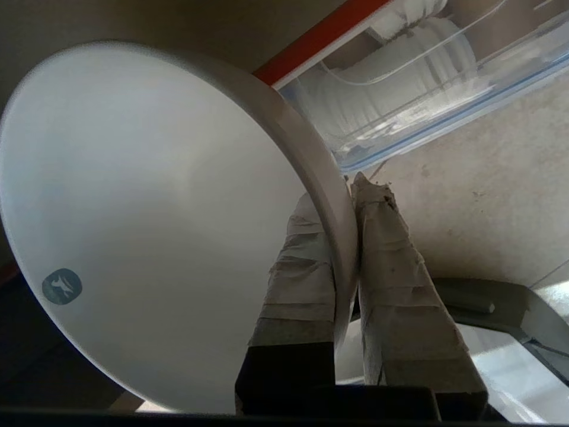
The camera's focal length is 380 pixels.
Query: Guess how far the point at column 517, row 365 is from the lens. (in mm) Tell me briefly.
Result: 445 mm from the camera.
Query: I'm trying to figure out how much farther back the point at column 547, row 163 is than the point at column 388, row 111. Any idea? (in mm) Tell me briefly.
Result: 198 mm farther.
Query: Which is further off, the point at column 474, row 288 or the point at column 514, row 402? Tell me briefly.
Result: That would be the point at column 474, row 288.
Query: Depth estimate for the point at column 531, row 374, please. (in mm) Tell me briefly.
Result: Roughly 444 mm.
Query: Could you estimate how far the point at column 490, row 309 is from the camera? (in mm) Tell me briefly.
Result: The depth is 462 mm.
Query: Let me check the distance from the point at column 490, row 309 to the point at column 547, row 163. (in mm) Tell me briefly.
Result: approx 254 mm
